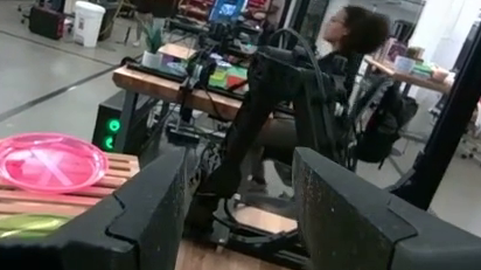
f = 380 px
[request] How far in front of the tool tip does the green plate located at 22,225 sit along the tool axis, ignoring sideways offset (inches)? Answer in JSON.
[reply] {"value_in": 9.6}
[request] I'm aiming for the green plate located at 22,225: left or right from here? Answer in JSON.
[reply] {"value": "left"}
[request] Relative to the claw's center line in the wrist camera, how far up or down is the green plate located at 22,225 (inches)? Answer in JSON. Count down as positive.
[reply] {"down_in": 8.5}
